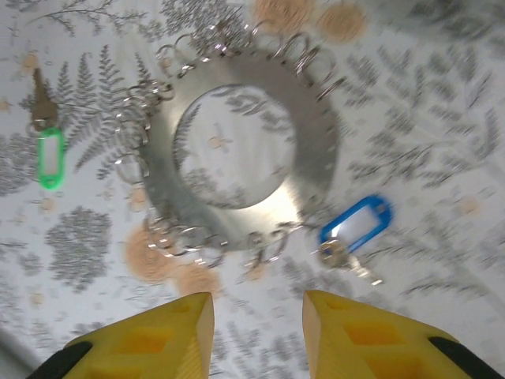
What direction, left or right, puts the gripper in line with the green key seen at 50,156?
Should be left.
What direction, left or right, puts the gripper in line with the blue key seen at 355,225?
Should be right.
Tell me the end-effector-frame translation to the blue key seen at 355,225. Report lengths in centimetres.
You'd move 6.1 centimetres to the right, 2.9 centimetres down and 9.2 centimetres forward.
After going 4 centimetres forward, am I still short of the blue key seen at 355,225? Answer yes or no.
yes
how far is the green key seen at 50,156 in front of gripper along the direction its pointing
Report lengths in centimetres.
Approximately 16.1 centimetres.
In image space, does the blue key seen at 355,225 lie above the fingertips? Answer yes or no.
Yes.
